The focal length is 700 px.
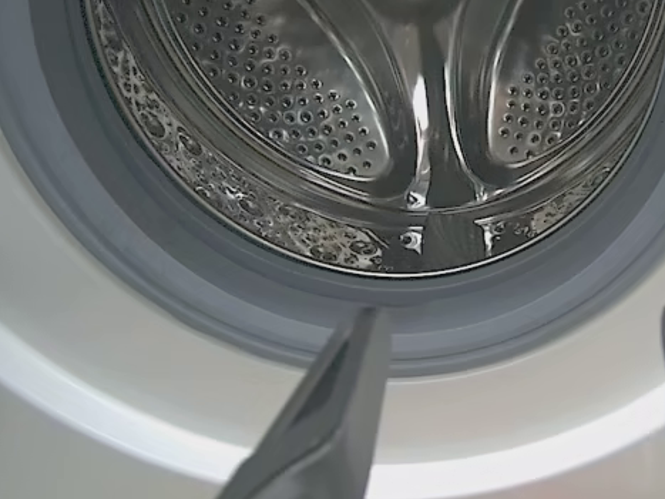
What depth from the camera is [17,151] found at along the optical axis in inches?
12.85

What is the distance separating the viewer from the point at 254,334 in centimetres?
36.3

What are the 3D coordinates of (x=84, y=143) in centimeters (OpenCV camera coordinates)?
(-10.3, -4.6, 33.0)

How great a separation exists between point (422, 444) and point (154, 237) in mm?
157

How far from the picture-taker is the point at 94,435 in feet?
1.245

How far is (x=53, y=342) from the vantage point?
1.239 feet

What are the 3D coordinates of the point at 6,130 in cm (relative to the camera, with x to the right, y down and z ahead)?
(-13.0, -5.0, 32.2)

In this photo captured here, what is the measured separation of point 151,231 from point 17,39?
0.097 metres

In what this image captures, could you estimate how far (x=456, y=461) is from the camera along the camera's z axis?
13.43 inches

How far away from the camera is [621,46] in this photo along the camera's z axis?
537 millimetres

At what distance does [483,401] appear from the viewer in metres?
0.324

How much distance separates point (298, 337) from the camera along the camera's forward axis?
0.361m

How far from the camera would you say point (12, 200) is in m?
0.342

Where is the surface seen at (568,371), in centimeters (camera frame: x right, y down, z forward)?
(10.7, 5.7, 30.9)

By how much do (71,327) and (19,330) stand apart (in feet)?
0.078
